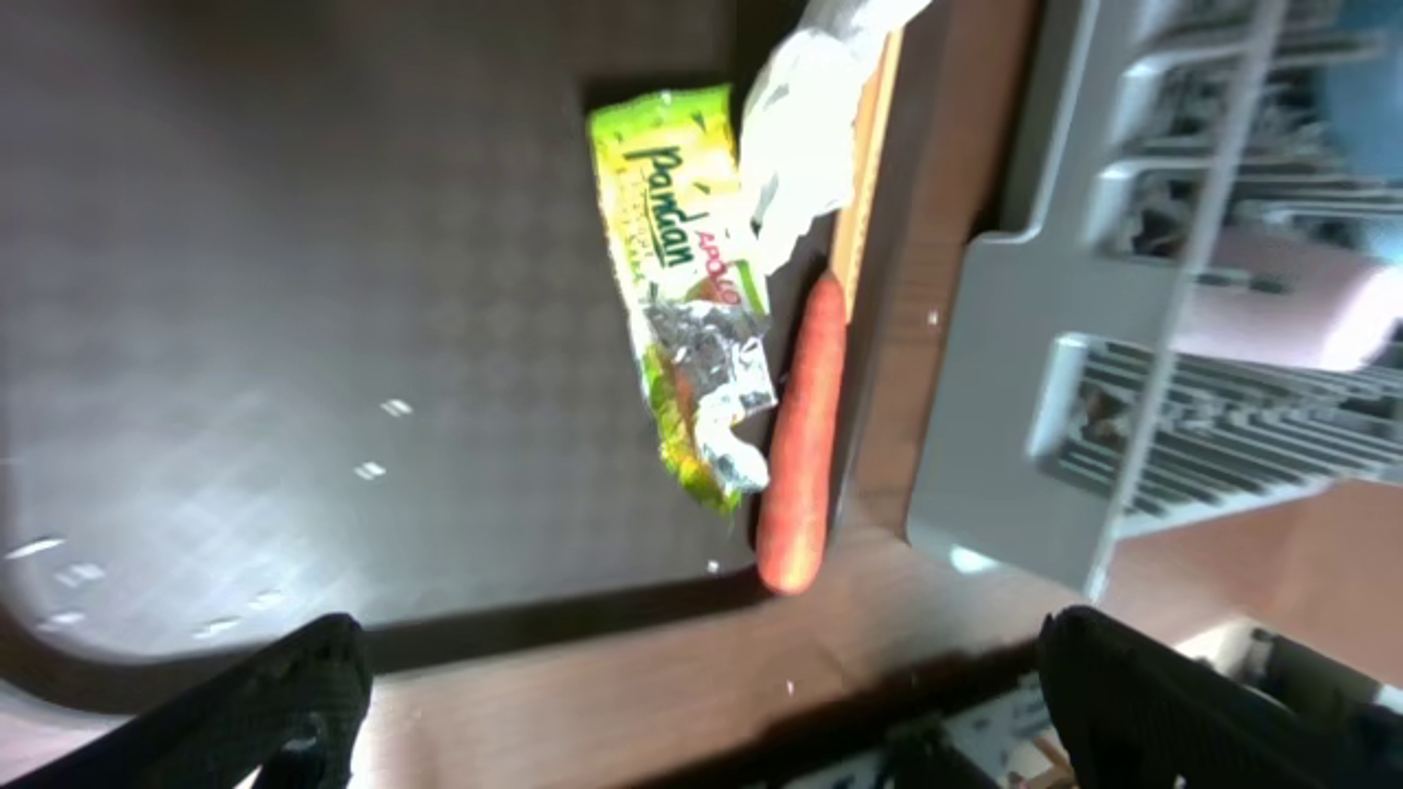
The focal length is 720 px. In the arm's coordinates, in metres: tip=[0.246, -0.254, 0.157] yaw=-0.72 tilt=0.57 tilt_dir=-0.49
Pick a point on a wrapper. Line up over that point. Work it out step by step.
Wrapper: pixel (669, 288)
Where the gripper would land: (432, 354)
Error right in the picture ≈ 0.078 m
Error up in the picture ≈ 0.017 m
Picture right, in the arm's axes = (cos(yaw), sin(yaw)) = (cos(-0.72), sin(-0.72)) = (0.752, -0.659)
Picture up, in the arm's axes = (-sin(yaw), cos(yaw)) = (0.659, 0.752)
Move = error right * picture right + error up * picture up = 0.078 * (0.752, -0.659) + 0.017 * (0.659, 0.752) = (0.070, -0.039) m
Target = tip + move = (0.246, -0.254) + (0.070, -0.039) = (0.316, -0.293) m
Length of the move = sqrt(0.070^2 + (-0.039)^2) = 0.080 m
Lined up to begin with (within 0.02 m)? 0.080 >= 0.02, so no
